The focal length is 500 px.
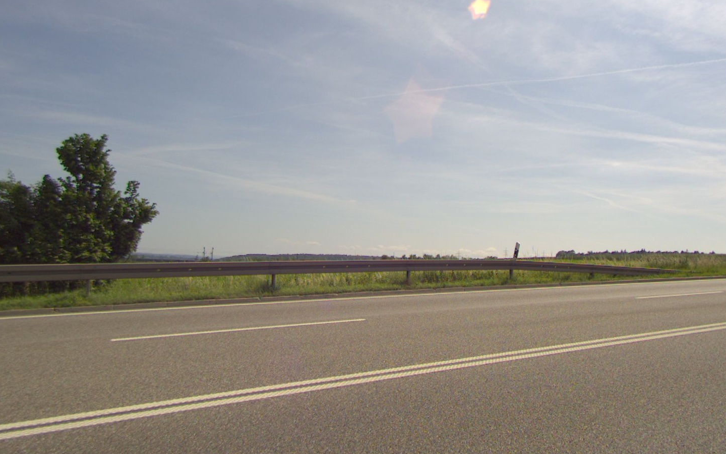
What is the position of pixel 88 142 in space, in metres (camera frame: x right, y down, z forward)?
(-6.94, -2.06, 12.63)

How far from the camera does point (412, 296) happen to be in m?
11.8

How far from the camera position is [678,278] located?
17939 millimetres

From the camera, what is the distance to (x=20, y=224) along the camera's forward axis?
11.9 metres

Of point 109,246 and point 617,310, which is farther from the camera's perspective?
point 109,246

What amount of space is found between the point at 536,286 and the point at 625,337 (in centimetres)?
737

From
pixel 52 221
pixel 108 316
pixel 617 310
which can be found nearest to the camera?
pixel 108 316

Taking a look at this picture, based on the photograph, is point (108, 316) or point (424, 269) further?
point (424, 269)

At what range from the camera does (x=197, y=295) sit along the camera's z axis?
35.9ft

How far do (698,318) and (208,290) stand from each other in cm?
976

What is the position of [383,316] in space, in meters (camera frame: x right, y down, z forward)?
(0.37, 1.51, 8.70)

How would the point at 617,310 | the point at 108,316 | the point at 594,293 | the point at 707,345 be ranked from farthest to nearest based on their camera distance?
the point at 594,293, the point at 617,310, the point at 108,316, the point at 707,345

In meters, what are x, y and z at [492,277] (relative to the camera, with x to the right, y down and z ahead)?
(4.11, 1.53, 15.72)

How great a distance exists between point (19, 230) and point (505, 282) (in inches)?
513

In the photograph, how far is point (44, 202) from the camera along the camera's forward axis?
12171 millimetres

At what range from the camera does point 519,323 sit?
27.0ft

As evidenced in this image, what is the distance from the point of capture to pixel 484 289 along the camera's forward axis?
13.8 metres

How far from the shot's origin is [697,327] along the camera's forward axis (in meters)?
8.04

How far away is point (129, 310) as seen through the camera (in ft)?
30.5

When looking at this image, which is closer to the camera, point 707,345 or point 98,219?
point 707,345

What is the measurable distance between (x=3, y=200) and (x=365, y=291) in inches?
355

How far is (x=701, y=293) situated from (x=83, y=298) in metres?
14.7

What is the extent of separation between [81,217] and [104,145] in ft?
6.23
